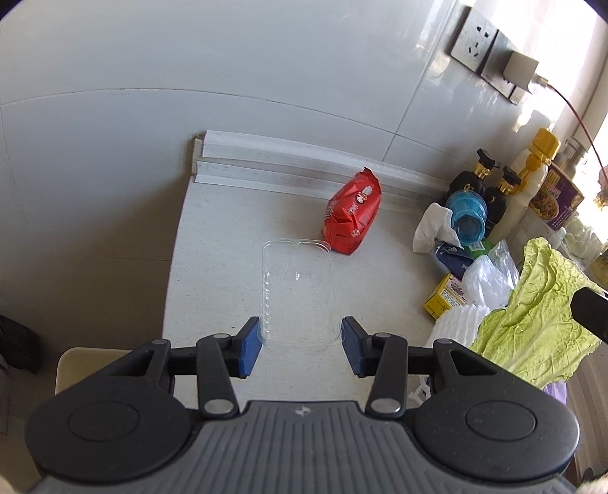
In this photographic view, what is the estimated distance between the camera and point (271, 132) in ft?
1.074

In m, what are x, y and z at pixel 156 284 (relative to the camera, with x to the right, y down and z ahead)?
(-0.275, 0.052, 0.486)

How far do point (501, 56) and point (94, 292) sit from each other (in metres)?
0.845

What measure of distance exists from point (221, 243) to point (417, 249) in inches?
9.96

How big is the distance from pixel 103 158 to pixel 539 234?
2.354 ft

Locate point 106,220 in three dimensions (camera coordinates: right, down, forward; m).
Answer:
(-0.303, -0.058, 0.360)

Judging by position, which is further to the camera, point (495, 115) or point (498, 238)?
point (498, 238)

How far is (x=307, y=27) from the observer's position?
23.2 cm

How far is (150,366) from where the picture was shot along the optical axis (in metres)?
0.073

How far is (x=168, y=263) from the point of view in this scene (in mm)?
455

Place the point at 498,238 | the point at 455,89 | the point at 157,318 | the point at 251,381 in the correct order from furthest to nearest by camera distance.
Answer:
the point at 157,318 > the point at 498,238 > the point at 455,89 > the point at 251,381

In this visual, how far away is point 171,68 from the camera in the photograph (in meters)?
0.237

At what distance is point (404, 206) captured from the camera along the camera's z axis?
1.419 ft

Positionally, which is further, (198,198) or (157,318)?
(157,318)

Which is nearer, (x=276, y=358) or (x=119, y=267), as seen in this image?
(x=276, y=358)

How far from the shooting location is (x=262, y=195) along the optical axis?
1.137 feet

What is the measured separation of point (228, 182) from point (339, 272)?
0.589 ft

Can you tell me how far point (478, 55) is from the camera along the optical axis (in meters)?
0.253

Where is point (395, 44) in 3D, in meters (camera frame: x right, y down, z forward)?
(0.116, -0.260, 0.254)

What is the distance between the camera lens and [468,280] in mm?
253

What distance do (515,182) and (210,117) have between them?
0.463 m

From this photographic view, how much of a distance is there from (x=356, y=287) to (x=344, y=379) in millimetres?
103

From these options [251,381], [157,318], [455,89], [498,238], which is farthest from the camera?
[157,318]
